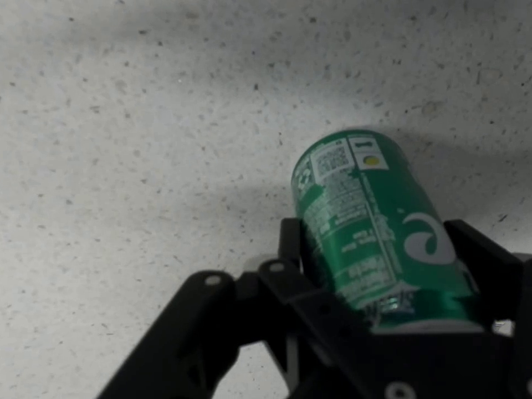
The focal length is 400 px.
In reality, the green cylindrical can near (376, 230) is 5.0 centimetres wide.
